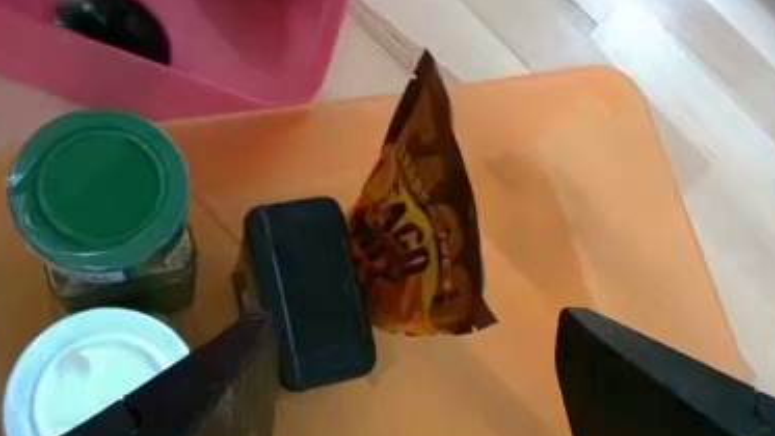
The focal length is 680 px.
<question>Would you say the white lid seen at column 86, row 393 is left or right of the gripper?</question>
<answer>left</answer>
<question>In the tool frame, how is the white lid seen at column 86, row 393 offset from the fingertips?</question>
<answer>left by 7.9 cm, down by 3.5 cm, forward by 4.0 cm</answer>
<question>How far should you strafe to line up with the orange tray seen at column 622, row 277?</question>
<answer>right by 10.6 cm</answer>
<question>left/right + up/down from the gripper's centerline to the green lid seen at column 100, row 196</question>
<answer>left by 8.1 cm, up by 0.4 cm</answer>
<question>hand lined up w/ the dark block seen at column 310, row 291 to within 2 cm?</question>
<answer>nope</answer>
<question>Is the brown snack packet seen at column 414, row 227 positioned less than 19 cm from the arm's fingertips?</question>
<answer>yep</answer>
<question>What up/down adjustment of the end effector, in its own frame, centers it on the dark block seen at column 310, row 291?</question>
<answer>down by 3.2 cm</answer>
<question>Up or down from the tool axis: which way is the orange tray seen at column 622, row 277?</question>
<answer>down</answer>
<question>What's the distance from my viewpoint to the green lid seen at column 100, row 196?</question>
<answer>around 17.4 cm</answer>
